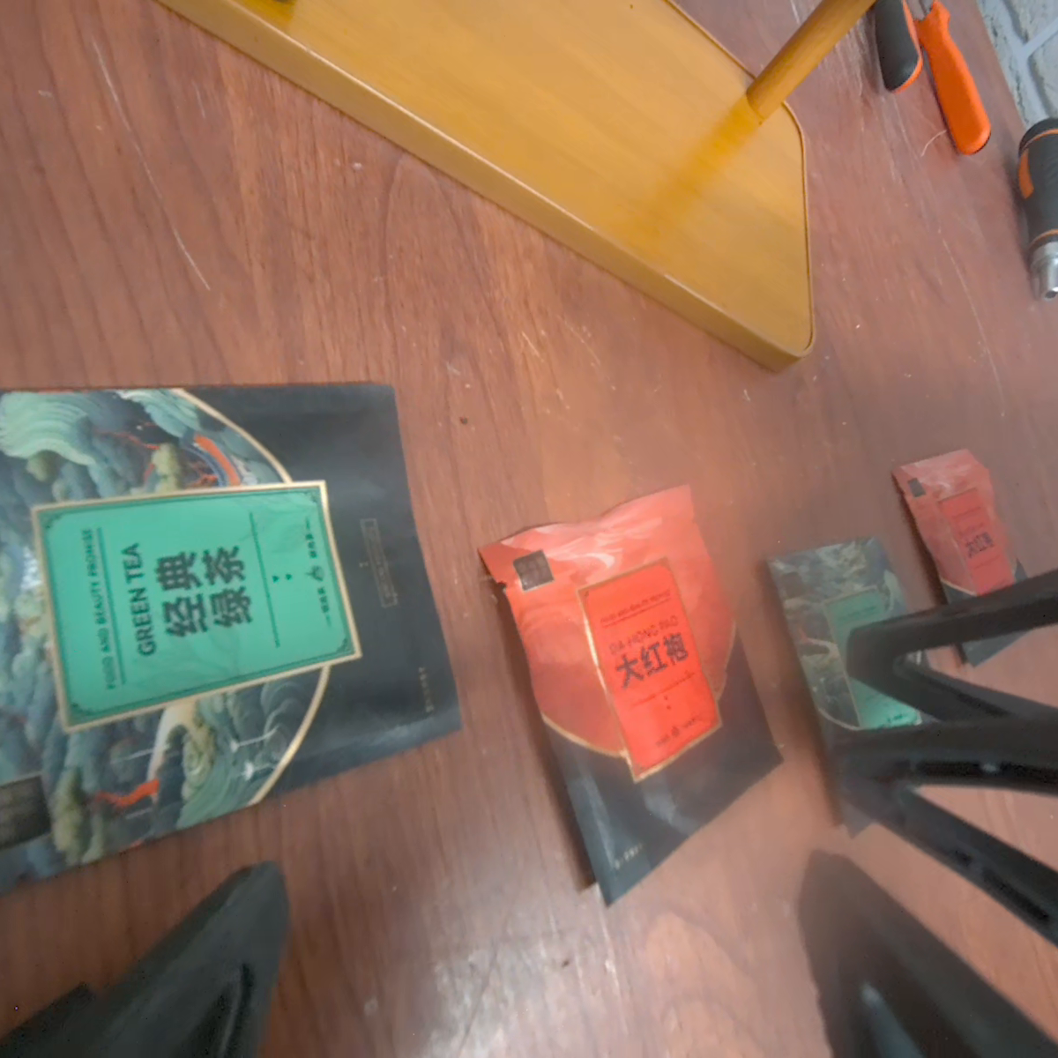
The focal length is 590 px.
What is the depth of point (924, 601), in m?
0.255
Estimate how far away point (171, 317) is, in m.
0.130
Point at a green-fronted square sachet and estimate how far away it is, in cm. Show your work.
Position in the image: (193, 585)
Edges: (183, 492), (211, 691)
Apparent size = √((211 - 183)² + (691 - 492)²) = 201 px
Physical size ≈ 3.7 cm
Distance from the camera = focal length × physical size / apparent size = 590 × 3.7 / 201 = 10.9 cm
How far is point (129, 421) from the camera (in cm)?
11.8
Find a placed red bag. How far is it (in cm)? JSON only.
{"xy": [616, 597], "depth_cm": 17.1}
